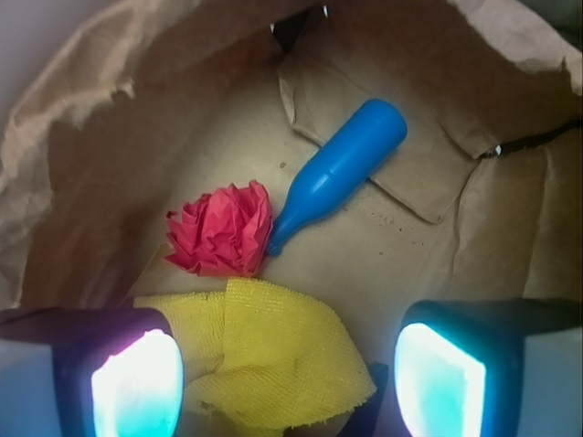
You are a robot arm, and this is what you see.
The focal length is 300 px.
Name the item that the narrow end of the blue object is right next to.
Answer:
The crumpled red paper
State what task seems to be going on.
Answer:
The gripper seems to be reaching into a bag to pick up an item or put one in.
Find the depth of the blue bottle at (340,172). Tell me briefly.
Answer:
Depth: 0.178 m.
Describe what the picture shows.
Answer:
A gripper camera looks down into a brown paper bag holding a blue plastic bottle-shaped object, a crumpled piece of red paper and a yellow mesh-like cloth.
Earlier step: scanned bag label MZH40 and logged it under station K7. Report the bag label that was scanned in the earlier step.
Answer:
MZH40
